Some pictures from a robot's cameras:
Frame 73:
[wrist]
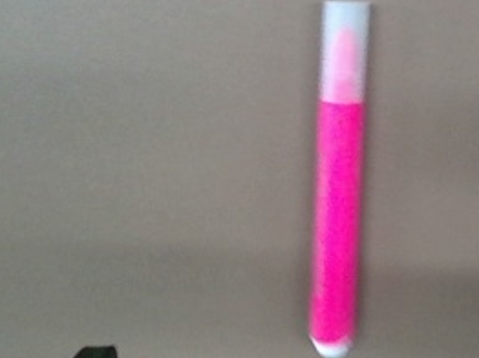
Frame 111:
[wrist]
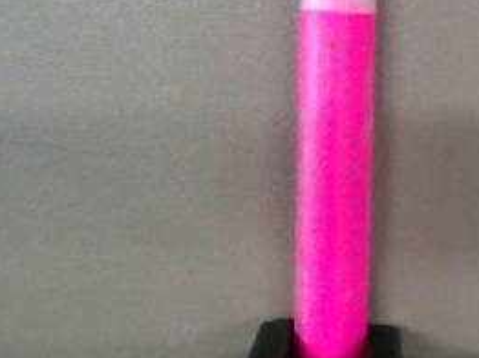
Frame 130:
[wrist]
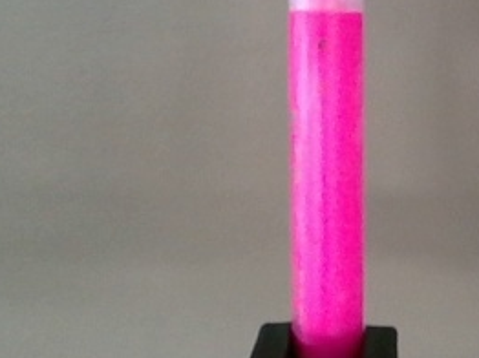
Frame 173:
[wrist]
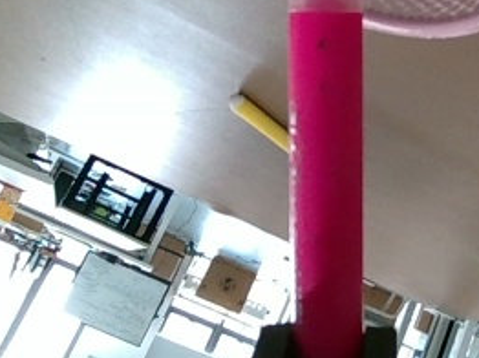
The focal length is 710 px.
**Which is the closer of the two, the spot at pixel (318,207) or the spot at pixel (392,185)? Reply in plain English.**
The spot at pixel (318,207) is nearer.

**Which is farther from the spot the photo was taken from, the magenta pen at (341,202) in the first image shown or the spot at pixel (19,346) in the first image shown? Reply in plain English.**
It would be the spot at pixel (19,346) in the first image shown.

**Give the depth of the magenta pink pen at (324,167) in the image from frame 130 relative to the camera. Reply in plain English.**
Estimated at 5.5 inches.

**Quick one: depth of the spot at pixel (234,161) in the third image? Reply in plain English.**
10.6 inches from the camera.

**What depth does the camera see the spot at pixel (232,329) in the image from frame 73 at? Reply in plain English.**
Roughly 11.4 inches from the viewpoint.

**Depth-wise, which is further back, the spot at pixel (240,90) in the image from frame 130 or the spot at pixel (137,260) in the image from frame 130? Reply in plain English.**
The spot at pixel (137,260) in the image from frame 130.

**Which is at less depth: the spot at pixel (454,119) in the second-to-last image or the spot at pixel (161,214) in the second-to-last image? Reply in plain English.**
The spot at pixel (454,119) in the second-to-last image is closest.

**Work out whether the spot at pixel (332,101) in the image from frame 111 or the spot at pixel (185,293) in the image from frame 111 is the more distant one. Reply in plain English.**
The spot at pixel (185,293) in the image from frame 111 is the farther one.

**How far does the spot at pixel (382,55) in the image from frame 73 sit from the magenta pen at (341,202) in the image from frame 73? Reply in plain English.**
I get 2.2 inches.

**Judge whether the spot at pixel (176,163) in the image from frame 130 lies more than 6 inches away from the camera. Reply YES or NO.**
YES

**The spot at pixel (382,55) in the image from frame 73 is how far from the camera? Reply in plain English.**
The spot at pixel (382,55) in the image from frame 73 sits about 9.7 inches away.

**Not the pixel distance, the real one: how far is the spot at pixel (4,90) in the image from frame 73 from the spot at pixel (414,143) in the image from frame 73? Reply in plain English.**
Roughly 6.1 inches.

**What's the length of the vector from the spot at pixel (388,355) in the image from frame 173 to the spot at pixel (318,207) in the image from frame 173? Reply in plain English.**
Roughly 1.3 inches.

